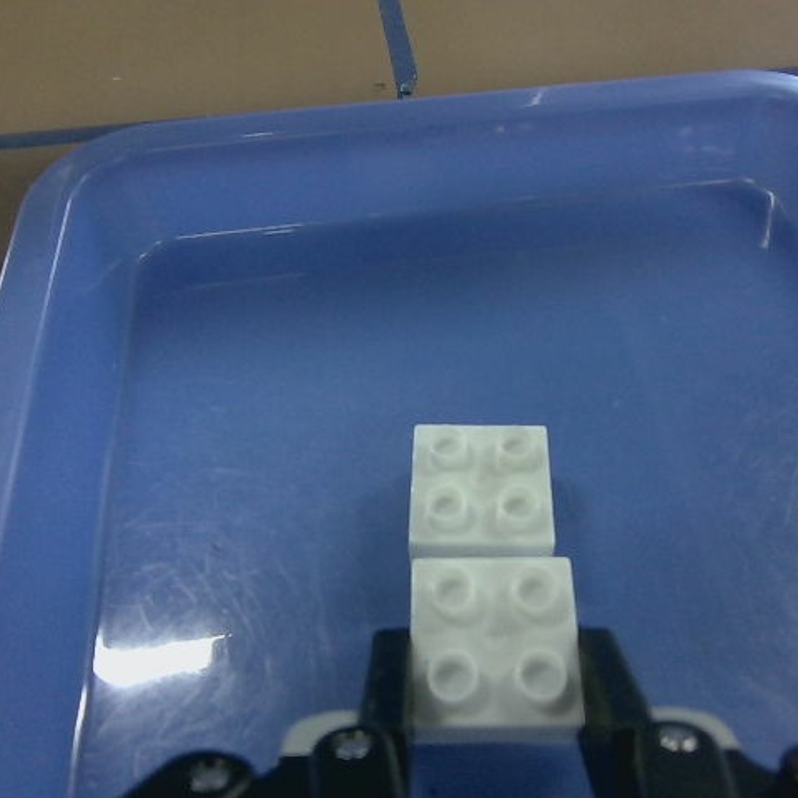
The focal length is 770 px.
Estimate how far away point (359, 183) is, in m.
0.254
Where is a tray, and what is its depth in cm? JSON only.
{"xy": [700, 275], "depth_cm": 24.4}
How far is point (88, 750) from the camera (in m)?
0.160
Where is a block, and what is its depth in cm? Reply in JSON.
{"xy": [477, 477], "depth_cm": 17.6}
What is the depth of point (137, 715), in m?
0.164
